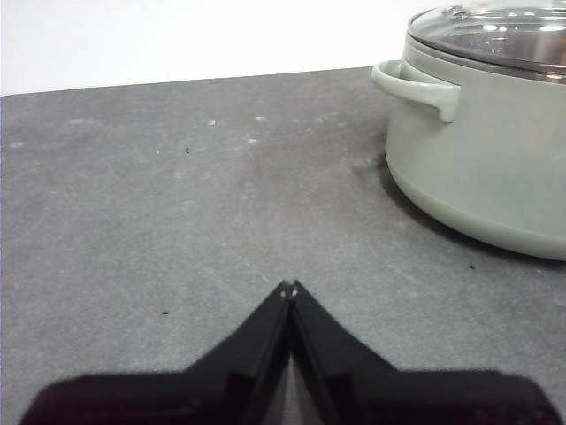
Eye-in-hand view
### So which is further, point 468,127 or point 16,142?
point 16,142

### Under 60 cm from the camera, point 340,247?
yep

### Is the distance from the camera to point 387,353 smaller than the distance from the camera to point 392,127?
yep

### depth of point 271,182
40.2 cm

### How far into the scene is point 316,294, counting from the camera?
27.6 cm

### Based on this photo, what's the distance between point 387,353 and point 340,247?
9.9 cm

